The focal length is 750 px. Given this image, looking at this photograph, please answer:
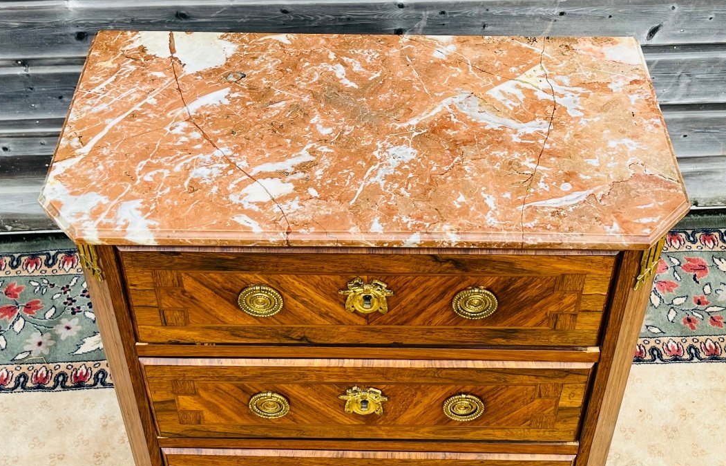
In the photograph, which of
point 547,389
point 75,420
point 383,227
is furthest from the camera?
point 75,420

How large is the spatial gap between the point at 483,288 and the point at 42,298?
171 cm

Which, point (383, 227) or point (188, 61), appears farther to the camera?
point (188, 61)

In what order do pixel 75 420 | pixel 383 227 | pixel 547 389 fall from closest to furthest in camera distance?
pixel 383 227 < pixel 547 389 < pixel 75 420

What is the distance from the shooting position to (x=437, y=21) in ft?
7.02

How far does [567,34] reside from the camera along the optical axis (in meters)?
2.19

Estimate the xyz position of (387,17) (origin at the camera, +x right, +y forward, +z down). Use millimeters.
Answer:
(68, 2126, -609)

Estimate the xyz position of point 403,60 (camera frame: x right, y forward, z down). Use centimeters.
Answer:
(9, 165, -38)

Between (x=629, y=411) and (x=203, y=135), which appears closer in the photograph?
(x=203, y=135)

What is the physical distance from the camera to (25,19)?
7.02 ft

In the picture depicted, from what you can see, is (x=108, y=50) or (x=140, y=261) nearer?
(x=140, y=261)

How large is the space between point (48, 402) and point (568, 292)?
5.33 feet

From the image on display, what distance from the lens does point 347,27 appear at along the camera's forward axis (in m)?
2.15

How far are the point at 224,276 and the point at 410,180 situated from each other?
383 mm

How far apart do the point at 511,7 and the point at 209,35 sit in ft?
2.92

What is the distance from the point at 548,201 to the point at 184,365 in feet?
2.57

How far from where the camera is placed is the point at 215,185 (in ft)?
4.49

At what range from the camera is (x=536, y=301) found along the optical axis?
140 centimetres

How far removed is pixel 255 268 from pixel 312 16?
3.35 ft

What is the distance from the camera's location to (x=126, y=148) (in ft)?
4.73

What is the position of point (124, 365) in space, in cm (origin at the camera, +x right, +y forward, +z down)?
(-49, 153, 27)

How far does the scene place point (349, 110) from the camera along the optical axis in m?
1.53

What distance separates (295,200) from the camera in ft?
4.40
